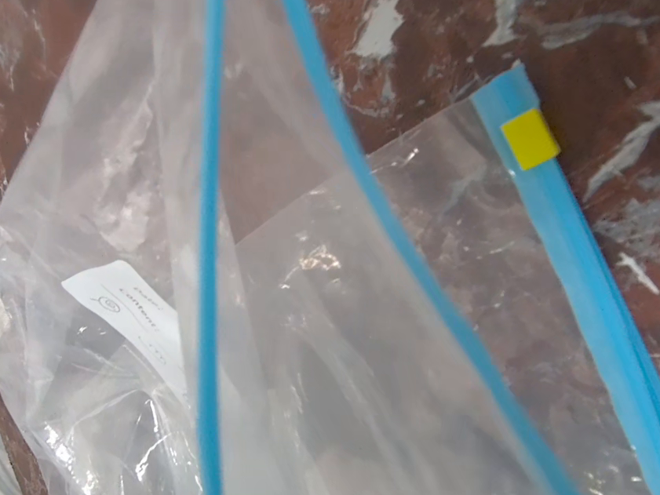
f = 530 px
distance camera to the point at (336, 59): 19.7 centimeters
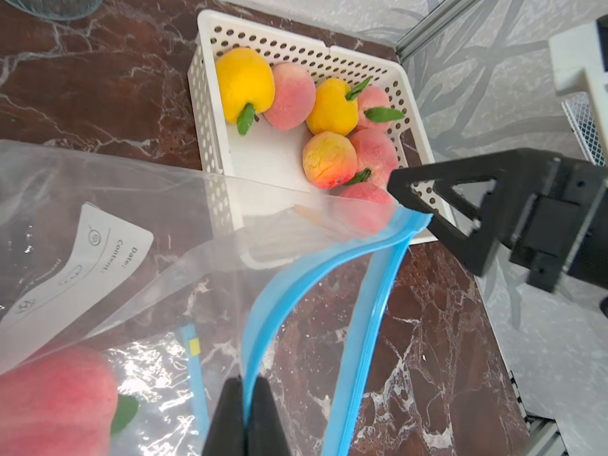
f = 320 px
distance camera to the point at (492, 125): 67.7 centimeters
